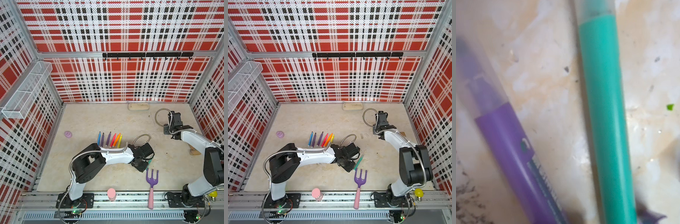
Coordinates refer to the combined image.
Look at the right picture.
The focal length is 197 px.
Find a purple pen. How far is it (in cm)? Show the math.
Location: (519, 173)
Opposite edges: (495, 161), (529, 143)
Size in pixels = √((529 - 495)² + (161 - 143)²) = 38 px
True size ≈ 1.6 cm
Distance from the camera = focal length · true size / size in pixels = 197 · 1.6 / 38 = 8.3 cm
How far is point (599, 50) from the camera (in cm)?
7.3
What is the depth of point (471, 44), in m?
0.08
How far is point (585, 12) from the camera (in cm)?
7.3
